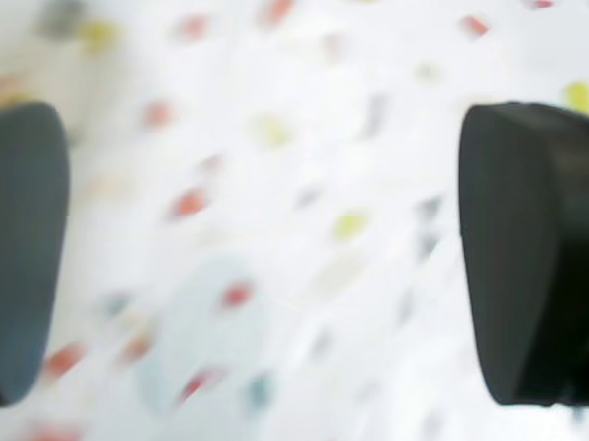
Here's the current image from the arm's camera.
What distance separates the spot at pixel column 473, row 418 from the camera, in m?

0.198 m

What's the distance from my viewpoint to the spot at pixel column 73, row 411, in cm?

17.1 cm

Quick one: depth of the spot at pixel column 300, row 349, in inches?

7.4 in

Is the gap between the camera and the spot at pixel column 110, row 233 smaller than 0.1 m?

no

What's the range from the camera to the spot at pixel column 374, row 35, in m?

0.202 m

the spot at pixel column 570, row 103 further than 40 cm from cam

no

